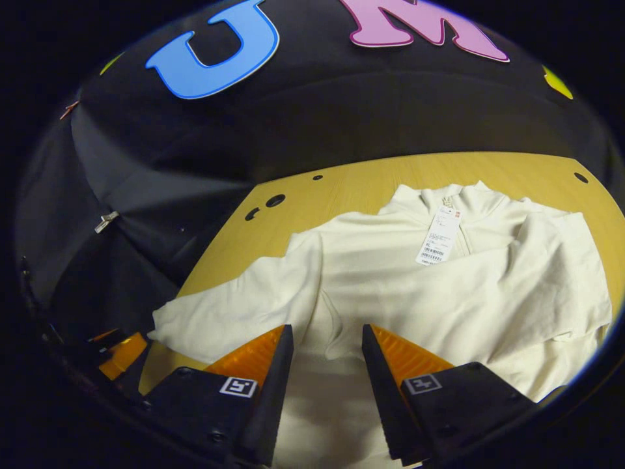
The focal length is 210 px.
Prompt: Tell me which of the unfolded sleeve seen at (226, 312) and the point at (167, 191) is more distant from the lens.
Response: The point at (167, 191)

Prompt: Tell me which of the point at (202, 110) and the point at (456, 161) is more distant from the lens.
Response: The point at (456, 161)

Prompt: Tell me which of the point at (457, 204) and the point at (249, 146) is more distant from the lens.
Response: The point at (249, 146)

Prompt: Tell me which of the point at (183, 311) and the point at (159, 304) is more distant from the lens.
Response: The point at (159, 304)

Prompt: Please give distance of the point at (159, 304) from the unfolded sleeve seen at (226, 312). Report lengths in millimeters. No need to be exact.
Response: 640 millimeters

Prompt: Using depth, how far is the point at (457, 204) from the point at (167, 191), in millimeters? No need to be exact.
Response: 717 millimeters

